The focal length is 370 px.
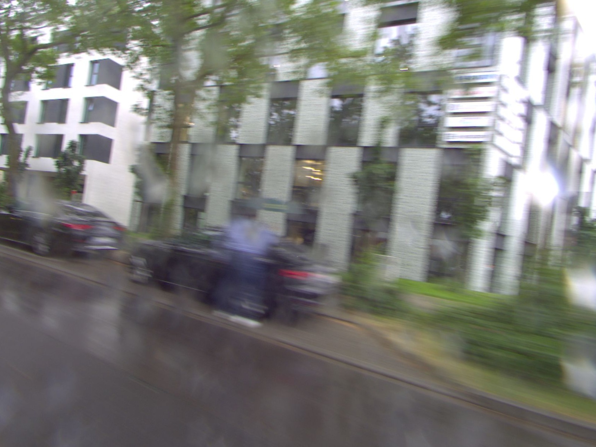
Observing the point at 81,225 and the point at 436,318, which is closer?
the point at 436,318

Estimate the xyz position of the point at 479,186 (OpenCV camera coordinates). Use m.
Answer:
(6.99, -1.35, 14.28)

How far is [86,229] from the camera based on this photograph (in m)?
9.23

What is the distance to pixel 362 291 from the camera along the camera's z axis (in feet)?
25.0

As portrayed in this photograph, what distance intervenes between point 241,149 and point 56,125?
20.5 m

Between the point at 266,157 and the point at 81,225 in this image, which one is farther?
the point at 266,157

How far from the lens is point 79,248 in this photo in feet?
29.6

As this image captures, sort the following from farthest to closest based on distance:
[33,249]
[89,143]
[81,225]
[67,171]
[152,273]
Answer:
[89,143] > [67,171] > [33,249] > [81,225] > [152,273]

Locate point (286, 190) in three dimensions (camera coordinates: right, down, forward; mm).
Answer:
(-671, -1829, 21660)

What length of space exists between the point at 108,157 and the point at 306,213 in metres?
19.8

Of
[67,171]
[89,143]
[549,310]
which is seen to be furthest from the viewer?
[89,143]

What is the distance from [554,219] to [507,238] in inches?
591

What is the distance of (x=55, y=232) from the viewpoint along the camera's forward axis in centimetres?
897

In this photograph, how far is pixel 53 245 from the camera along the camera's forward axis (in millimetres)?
9001

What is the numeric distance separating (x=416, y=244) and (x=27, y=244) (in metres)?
15.5

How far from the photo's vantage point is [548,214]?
5.95m

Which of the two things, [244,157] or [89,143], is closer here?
[244,157]

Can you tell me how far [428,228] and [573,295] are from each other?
12.5 meters

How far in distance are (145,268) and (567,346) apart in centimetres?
710

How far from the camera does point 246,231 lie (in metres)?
5.62

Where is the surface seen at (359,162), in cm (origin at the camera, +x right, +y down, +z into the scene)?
(328, -314, 1994)

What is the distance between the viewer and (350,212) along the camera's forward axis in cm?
1976

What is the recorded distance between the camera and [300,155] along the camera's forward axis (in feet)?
70.6
